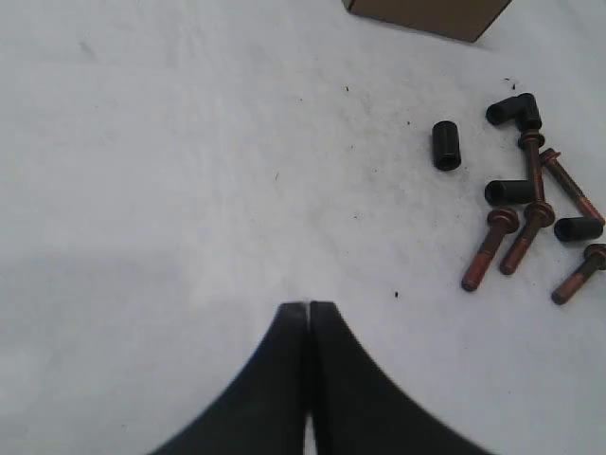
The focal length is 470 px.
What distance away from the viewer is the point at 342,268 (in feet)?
0.804

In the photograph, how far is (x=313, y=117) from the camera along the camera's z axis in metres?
0.300

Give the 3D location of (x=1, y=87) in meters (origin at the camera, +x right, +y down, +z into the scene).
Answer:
(-0.139, -0.055, 0.217)

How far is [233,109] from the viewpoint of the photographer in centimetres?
27.4

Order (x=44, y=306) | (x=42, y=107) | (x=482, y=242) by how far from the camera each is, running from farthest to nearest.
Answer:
(x=482, y=242) → (x=42, y=107) → (x=44, y=306)

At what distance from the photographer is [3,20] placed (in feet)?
0.781

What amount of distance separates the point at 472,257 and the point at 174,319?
0.618 feet

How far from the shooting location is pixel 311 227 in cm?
25.1

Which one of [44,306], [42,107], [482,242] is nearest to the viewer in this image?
[44,306]

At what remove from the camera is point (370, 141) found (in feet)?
1.022

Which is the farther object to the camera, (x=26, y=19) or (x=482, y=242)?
(x=482, y=242)

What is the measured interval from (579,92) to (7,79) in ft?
1.703

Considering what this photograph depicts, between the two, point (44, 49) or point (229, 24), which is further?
point (229, 24)

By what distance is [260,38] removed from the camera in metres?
0.321

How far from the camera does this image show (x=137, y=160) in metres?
0.227

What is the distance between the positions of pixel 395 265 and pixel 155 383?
0.460 ft

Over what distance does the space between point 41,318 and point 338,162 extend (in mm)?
177

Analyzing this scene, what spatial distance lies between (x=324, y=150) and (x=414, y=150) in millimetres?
75

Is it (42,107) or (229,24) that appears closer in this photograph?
(42,107)

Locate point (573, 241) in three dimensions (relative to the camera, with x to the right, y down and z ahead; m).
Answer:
(0.202, 0.025, 0.354)

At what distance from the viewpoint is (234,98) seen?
0.279 metres

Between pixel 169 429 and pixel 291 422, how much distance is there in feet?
0.408

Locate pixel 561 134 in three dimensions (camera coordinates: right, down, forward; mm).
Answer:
(238, -68, 437)
